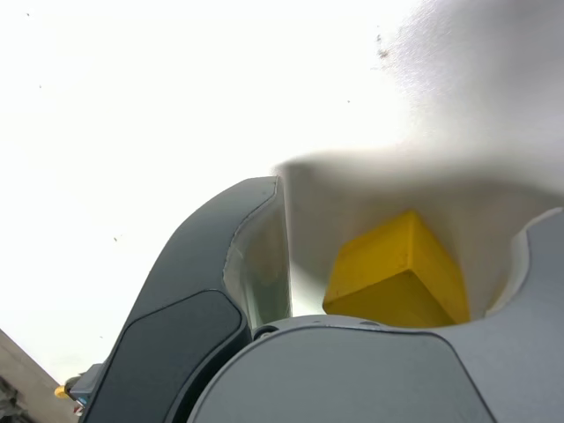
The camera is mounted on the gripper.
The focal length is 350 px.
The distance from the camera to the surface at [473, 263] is 147 mm.
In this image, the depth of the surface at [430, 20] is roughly 108 mm.
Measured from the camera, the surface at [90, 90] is 165 mm away.
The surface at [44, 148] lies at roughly 198 mm from the camera.
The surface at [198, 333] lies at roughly 66 mm from the camera.
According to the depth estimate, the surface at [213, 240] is 88 mm from the camera.
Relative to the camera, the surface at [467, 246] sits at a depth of 144 mm.
